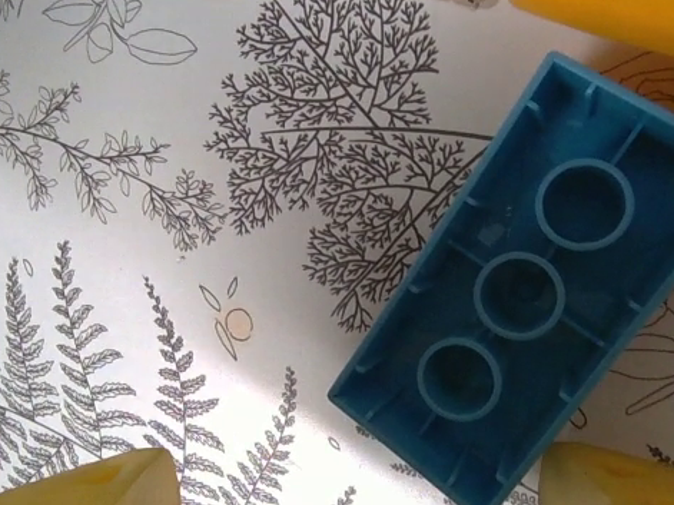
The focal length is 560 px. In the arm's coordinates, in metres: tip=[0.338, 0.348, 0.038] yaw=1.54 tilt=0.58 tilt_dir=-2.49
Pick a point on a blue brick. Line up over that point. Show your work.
Blue brick: at (548, 302)
Spot straight below the gripper: (398, 433)
Offset right in the picture ≈ 0.031 m
Offset up in the picture ≈ 0.029 m
Picture right, in the arm's axes = (cos(yaw), sin(yaw)) = (cos(1.54), sin(1.54)) = (0.031, 1.000)
Picture up, in the arm's axes = (-sin(yaw), cos(yaw)) = (-1.000, 0.031)
Move = offset right × picture right + offset up × picture up = 0.031 × (0.031, 1.000) + 0.029 × (-1.000, 0.031) = (-0.028, 0.032) m
New position = tip + move = (0.338, 0.348) + (-0.028, 0.032) = (0.310, 0.380) m
Distance to move = √((-0.028)² + 0.032²) = 0.043 m
Lined up before the move (within 0.02 m)? 0.043 ≥ 0.02, so no
